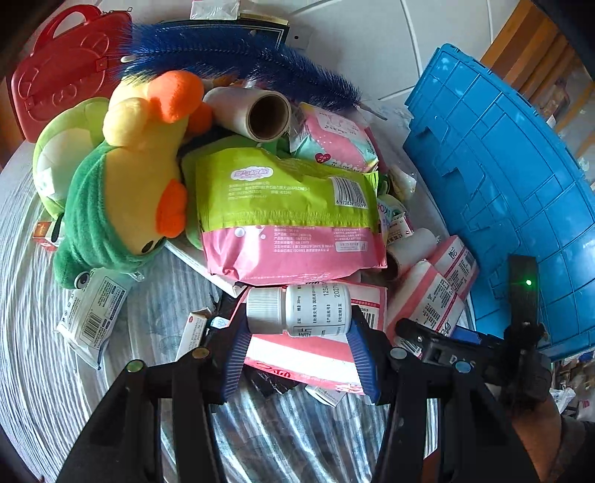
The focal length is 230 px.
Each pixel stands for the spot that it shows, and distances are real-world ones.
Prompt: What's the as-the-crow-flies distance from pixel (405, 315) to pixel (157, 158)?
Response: About 25.4 cm

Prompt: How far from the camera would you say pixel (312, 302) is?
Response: About 10.6 cm

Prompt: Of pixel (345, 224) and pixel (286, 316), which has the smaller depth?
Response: Pixel (286, 316)

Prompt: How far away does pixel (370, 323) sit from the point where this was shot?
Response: About 15.5 cm

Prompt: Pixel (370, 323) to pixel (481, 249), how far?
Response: About 28.3 cm

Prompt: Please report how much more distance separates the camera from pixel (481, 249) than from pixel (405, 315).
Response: About 8.0 cm

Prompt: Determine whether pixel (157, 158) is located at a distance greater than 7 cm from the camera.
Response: Yep

